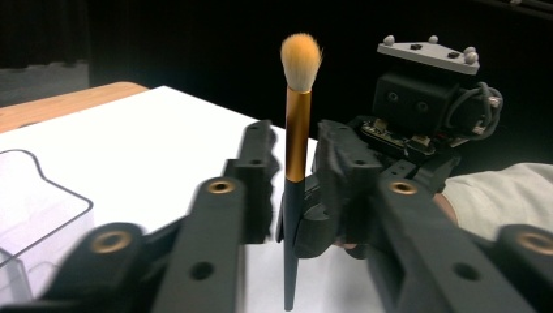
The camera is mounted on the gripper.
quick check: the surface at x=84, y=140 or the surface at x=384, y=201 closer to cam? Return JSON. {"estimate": "surface at x=384, y=201"}
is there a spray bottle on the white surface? No, no spray bottle there.
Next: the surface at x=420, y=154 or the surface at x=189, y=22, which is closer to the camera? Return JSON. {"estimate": "surface at x=420, y=154"}
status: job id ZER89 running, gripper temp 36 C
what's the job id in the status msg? Job id is ZER89
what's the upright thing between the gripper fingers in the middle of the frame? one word Brush
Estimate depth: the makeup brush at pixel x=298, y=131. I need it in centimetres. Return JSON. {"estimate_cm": 9.2}
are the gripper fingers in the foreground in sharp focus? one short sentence No, the nearest parts of the fingers are blurry.
